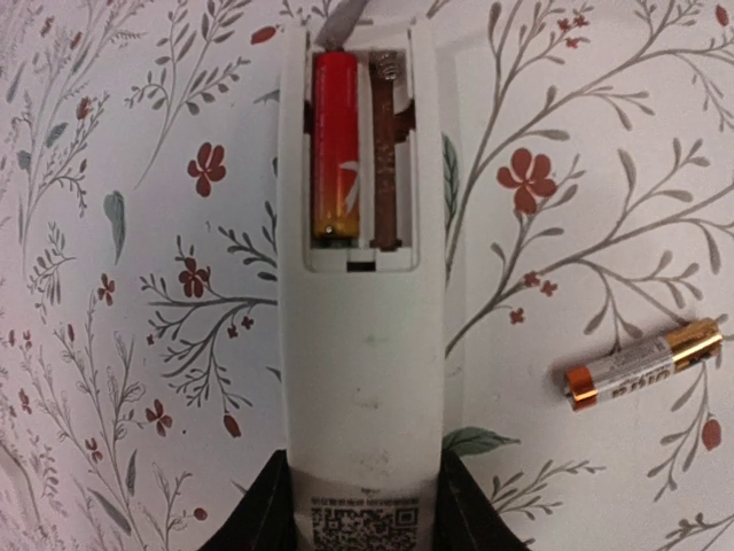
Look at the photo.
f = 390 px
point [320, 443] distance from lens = 80 millimetres.
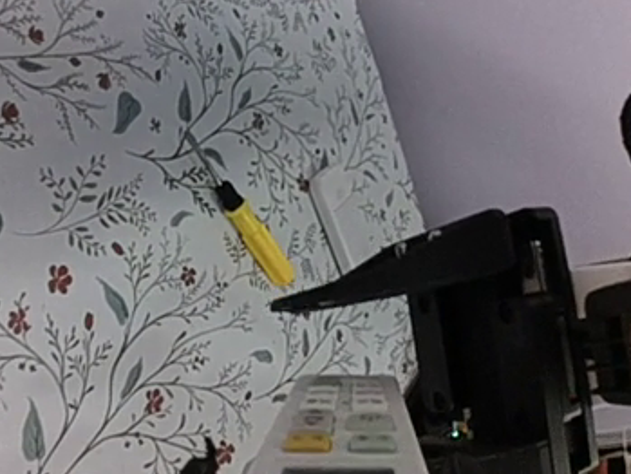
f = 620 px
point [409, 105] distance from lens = 807 millimetres.
